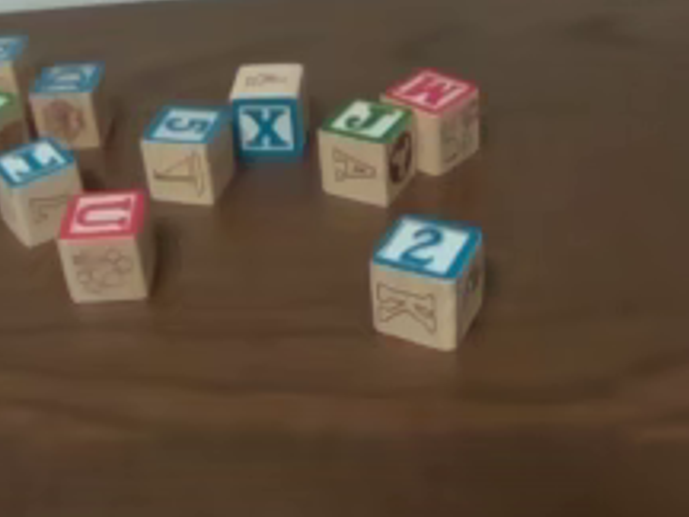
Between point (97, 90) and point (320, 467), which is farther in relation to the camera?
point (97, 90)

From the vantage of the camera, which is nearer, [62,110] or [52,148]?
[52,148]

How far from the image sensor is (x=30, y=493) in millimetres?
315

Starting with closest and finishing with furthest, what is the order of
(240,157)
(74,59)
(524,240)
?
(524,240) < (240,157) < (74,59)

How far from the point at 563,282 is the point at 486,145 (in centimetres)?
9.4

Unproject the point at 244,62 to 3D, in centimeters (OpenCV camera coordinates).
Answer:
(-5.3, -10.3, 53.8)

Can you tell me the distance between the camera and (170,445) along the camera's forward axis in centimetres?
32.9

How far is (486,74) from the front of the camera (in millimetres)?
507

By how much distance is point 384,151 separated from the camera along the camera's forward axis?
1.341 feet

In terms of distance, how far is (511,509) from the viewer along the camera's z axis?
1.010ft

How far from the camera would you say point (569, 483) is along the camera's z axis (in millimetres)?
315

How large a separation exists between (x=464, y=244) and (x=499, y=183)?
8.8 cm

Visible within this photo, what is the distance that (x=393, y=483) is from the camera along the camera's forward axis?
0.316 metres

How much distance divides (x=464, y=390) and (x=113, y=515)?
0.116m

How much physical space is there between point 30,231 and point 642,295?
232 millimetres

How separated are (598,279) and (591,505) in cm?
9.9

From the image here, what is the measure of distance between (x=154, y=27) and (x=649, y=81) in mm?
265

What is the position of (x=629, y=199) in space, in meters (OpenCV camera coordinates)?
(0.108, -0.024, 0.422)

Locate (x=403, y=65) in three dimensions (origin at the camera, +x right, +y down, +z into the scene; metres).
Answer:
(0.028, -0.097, 0.522)

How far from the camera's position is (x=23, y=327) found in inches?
14.81

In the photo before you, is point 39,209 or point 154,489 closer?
point 154,489

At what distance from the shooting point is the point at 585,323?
14.42 inches

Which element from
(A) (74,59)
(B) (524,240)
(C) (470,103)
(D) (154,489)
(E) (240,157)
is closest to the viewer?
(D) (154,489)
